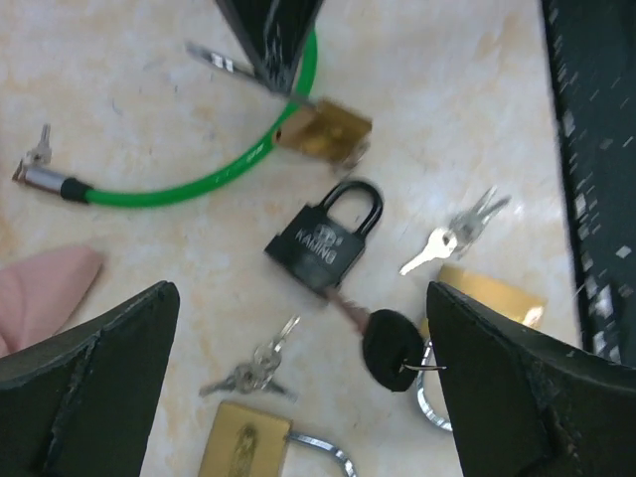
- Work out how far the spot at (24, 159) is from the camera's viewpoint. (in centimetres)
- 38 cm
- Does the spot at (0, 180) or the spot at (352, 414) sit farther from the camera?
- The spot at (0, 180)
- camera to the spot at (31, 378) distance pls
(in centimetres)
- 7 cm
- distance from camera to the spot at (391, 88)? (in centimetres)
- 34 cm
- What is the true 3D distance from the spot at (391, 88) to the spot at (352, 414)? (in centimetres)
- 25 cm
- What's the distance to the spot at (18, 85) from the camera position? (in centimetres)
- 41 cm
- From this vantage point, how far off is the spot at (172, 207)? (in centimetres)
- 34 cm
